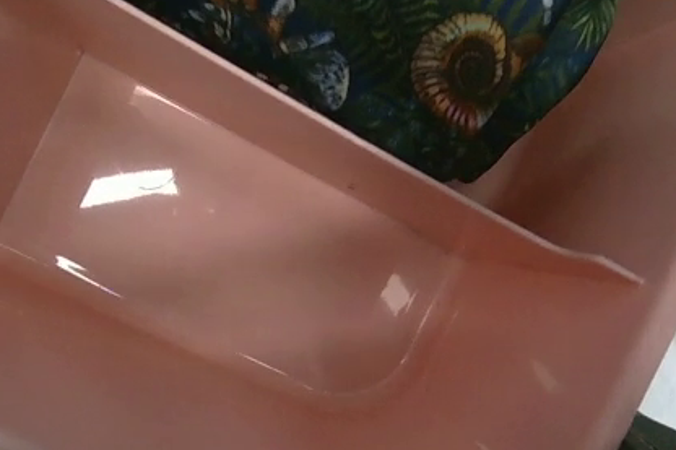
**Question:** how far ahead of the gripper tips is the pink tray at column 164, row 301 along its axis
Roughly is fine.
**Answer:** Still 2 centimeters.

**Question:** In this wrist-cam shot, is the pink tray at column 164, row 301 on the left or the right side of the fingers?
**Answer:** Left, no doubt.

